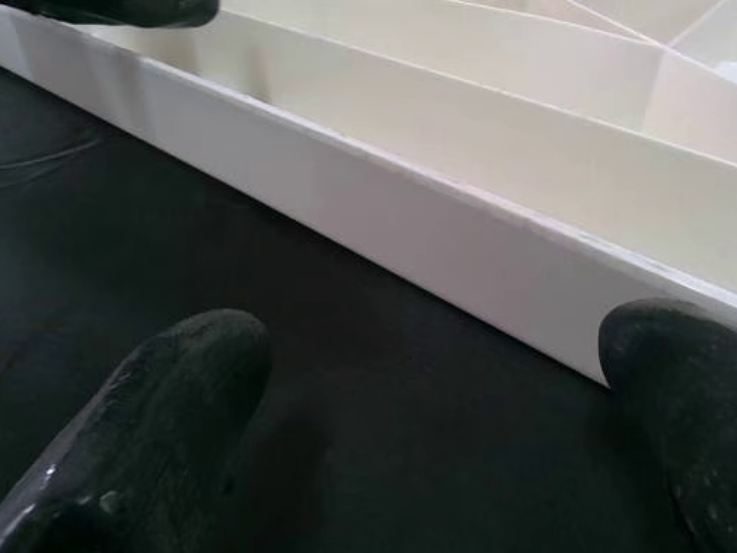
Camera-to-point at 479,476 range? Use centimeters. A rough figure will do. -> 12
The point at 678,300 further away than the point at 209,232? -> no
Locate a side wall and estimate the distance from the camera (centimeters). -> 402,233, 14 centimetres
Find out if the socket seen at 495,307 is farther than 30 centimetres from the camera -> not found
